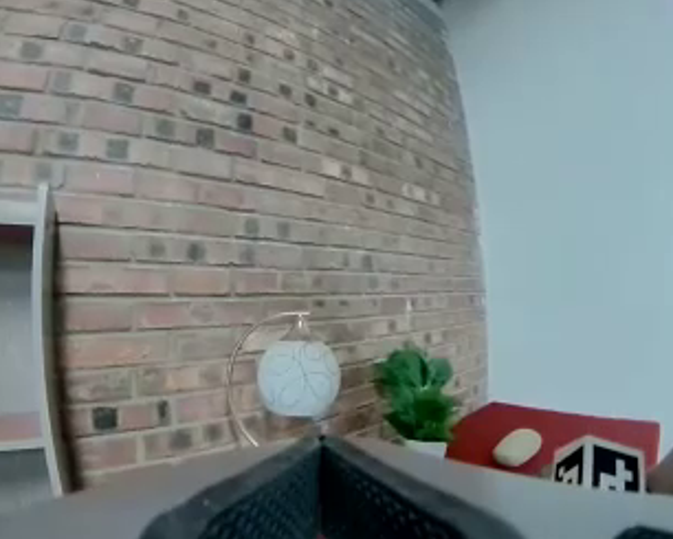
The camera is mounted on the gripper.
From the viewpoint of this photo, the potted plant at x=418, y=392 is 73.7 cm away.
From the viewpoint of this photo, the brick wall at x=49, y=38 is 41.5 cm away.
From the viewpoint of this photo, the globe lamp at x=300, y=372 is 46.5 cm away.
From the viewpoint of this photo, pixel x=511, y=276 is 126.7 cm away.
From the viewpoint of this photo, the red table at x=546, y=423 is 94.9 cm away.
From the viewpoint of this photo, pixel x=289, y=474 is 8.8 cm away.
